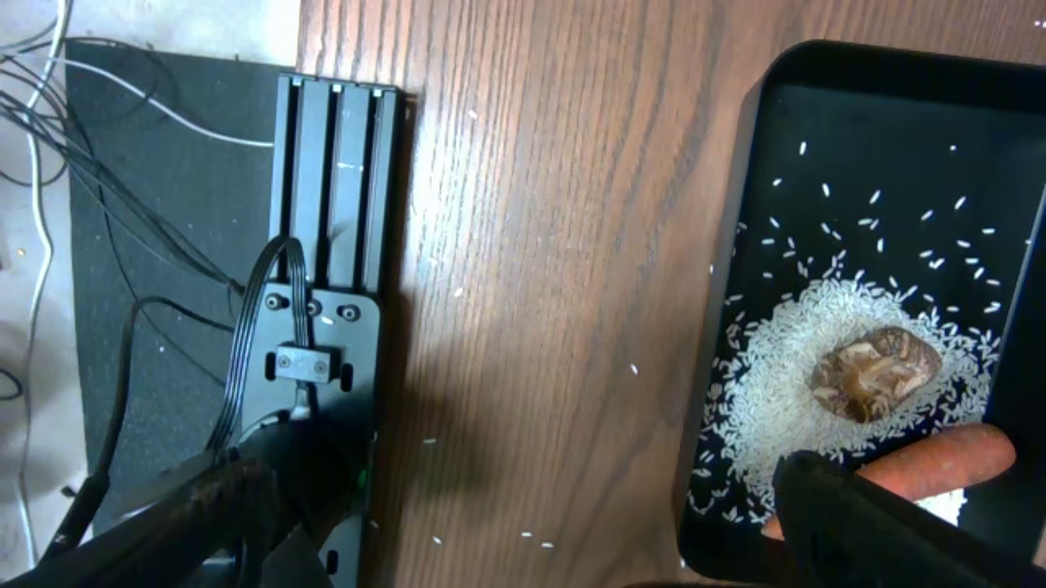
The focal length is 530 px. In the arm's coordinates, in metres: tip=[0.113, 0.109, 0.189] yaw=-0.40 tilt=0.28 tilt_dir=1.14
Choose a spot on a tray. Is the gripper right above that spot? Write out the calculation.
Tray: pixel (906, 124)
Spot straight below the gripper: (523, 292)
Offset right in the image ≈ 0.197 m
Offset up in the image ≈ 0.090 m
Image right, in the arm's axes = (cos(yaw), sin(yaw)) = (cos(-0.40), sin(-0.40)) = (0.921, -0.389)
Image up, in the arm's axes = (-sin(yaw), cos(yaw)) = (0.389, 0.921)
Move = offset right · image right + offset up · image up = 0.197 · (0.921, -0.389) + 0.090 · (0.389, 0.921) = (0.216, 0.006) m
Goal = tip + move = (0.113, 0.109) + (0.216, 0.006) = (0.329, 0.115) m
Length of the move = √(0.216² + 0.006²) = 0.216 m
Lined up (within 0.02 m)? 0.216 ≥ 0.02, so no
